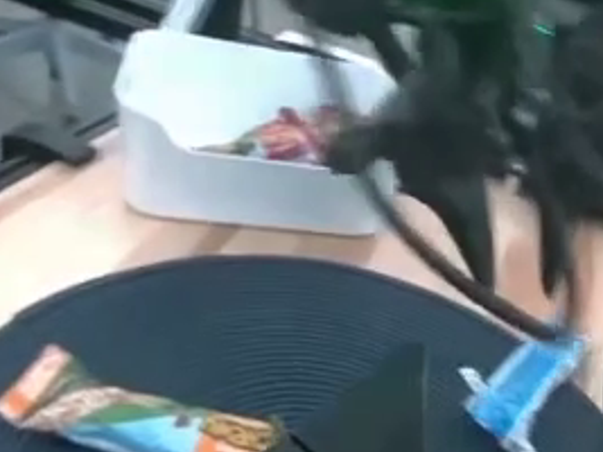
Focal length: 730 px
Relative to pixel (319, 362), how far back does pixel (558, 319) sit? Answer: 6.8 centimeters.
Give me the range from the camera to pixel (59, 75). Answer: 258.0 centimeters.
Where along the depth axis is pixel (348, 202), counting from the camera? Answer: 52.2 centimeters.
How far away does pixel (513, 448) sit from the point where this was shot? Answer: 38.1 centimeters.
How do pixel (28, 87) and pixel (199, 439) compare, which is closer to the camera? Answer: Pixel (199, 439).
Pixel (59, 75) and pixel (558, 319): distance? Answer: 235.1 centimeters.
